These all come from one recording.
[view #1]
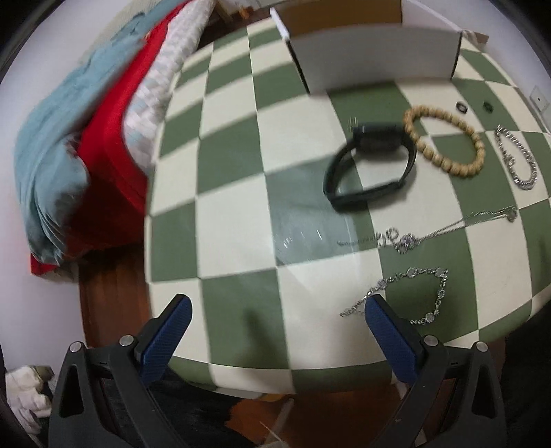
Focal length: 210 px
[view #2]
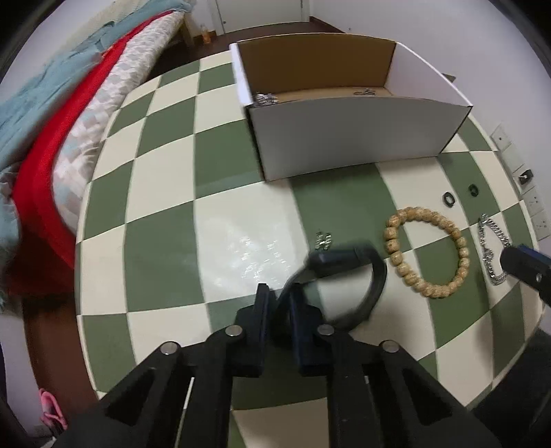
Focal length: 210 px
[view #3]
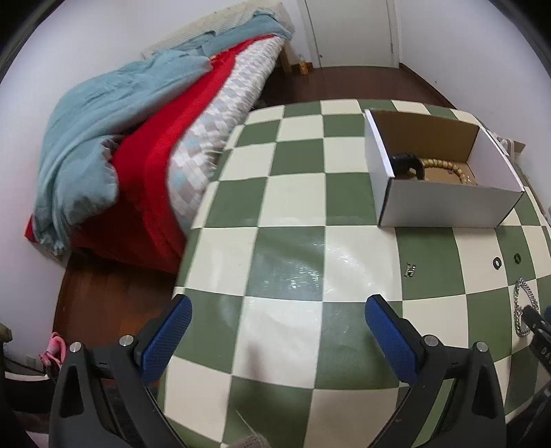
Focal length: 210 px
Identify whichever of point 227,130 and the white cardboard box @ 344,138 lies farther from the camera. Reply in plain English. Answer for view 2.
Of the pair point 227,130 and the white cardboard box @ 344,138, the one farther out is point 227,130.
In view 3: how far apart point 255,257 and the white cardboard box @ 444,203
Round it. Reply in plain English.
The actual distance between point 255,257 and the white cardboard box @ 444,203 is close to 19 centimetres.
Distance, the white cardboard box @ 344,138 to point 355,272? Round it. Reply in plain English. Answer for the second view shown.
Straight-line distance, the white cardboard box @ 344,138 to point 355,272: 9 centimetres.
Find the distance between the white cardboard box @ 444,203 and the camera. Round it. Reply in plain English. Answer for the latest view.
The distance between the lens and the white cardboard box @ 444,203 is 15 centimetres.
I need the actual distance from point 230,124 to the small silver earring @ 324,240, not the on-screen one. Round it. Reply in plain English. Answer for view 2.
Measured point to point, point 230,124 and the small silver earring @ 324,240 are 14 centimetres apart.
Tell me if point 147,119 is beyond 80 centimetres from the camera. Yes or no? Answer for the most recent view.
no
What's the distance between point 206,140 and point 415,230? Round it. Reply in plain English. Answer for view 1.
The 3D distance between point 206,140 and point 415,230 comes to 22 centimetres.
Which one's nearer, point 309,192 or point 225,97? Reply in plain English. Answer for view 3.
Between point 309,192 and point 225,97, the lens is nearest to point 309,192.
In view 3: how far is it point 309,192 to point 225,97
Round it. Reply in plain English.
The Euclidean distance from point 309,192 to point 225,97 measures 43 centimetres.
